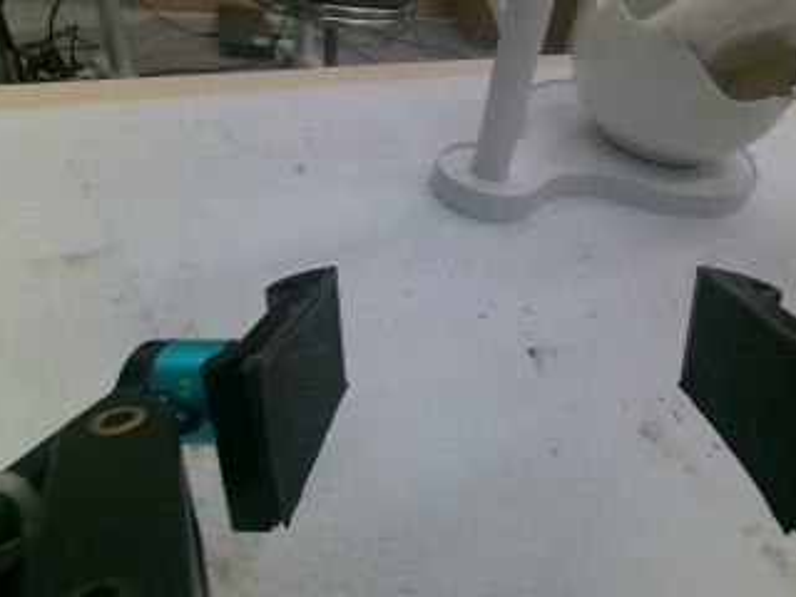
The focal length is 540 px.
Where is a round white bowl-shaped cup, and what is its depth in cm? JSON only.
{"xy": [660, 105], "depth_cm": 29.3}
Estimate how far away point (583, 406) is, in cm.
19.6
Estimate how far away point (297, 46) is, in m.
1.85
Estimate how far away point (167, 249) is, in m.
0.21
